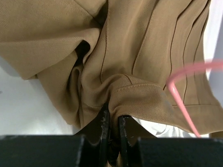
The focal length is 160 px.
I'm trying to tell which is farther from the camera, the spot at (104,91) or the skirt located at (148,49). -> The skirt located at (148,49).
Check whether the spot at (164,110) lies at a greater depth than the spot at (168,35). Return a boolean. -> False
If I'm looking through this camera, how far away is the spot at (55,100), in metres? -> Roughly 0.131 meters.
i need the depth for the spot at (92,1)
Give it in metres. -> Roughly 0.121 meters.
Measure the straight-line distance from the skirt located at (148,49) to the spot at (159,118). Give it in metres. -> Roughly 0.081 meters.
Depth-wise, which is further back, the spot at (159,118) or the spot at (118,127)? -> The spot at (159,118).
